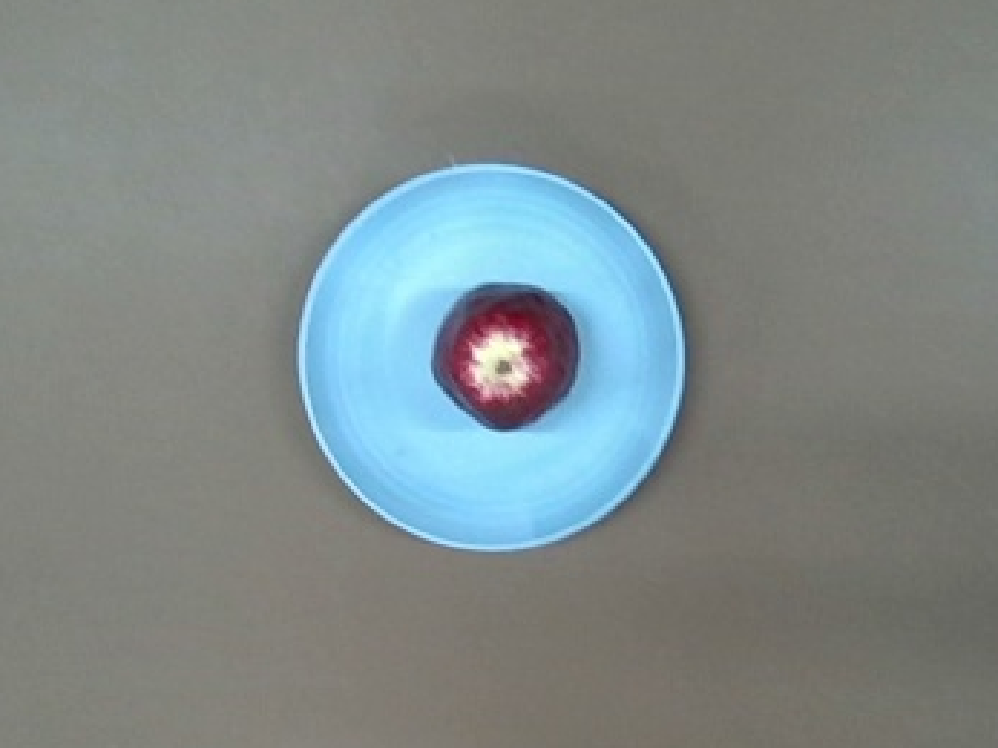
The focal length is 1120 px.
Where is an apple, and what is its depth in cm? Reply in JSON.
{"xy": [507, 358], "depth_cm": 51.5}
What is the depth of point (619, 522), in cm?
61.6
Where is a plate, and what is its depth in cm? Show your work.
Location: (383, 415)
Endpoints: (297, 358), (685, 358)
Apparent size = 685 - 297 = 388 px
True size ~ 20.1 cm
Distance = focal length * true size / apparent size = 1120 * 20.1 / 388 = 58.0 cm
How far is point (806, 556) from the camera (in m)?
0.62
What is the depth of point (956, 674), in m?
0.62
